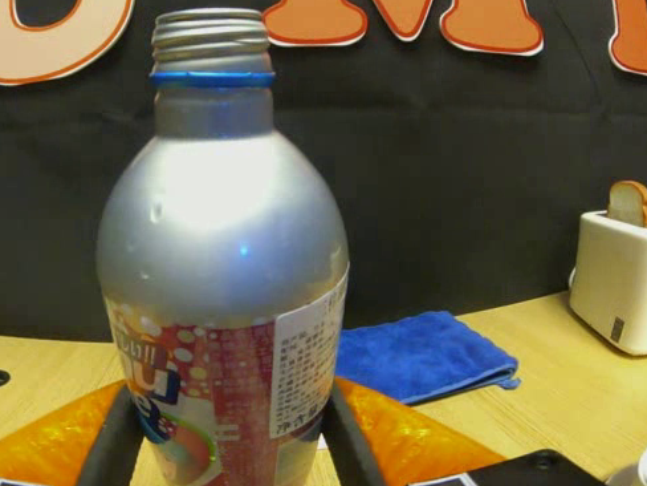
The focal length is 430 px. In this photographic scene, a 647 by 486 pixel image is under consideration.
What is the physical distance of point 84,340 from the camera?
1.677ft

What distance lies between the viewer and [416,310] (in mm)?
599

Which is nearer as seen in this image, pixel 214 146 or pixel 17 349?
pixel 214 146

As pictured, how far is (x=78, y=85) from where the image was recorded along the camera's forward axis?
1.291 feet

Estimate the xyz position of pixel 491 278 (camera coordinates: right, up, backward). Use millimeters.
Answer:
(263, -66, -625)

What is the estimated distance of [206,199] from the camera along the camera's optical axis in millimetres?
84

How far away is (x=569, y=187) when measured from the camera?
0.621 m

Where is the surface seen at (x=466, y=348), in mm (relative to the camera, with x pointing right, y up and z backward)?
(187, -154, -511)

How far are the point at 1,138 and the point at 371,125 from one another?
455 millimetres

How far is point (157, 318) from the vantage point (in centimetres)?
8.7

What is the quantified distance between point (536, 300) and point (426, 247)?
32.0 centimetres

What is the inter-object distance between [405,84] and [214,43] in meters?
0.454

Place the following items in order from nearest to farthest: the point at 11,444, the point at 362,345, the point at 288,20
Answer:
the point at 11,444
the point at 288,20
the point at 362,345

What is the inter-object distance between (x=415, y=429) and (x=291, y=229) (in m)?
0.076

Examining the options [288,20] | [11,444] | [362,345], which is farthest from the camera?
[362,345]

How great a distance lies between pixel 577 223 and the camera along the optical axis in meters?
0.654

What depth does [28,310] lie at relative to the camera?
0.467 metres

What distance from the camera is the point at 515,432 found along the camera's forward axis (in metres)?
0.370

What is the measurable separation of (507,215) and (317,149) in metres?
0.316

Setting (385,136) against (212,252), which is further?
(385,136)

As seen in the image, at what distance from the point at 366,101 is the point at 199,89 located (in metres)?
0.425

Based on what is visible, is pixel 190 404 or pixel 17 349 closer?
pixel 190 404

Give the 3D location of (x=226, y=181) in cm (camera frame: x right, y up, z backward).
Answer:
(-2.0, 1.5, -8.6)
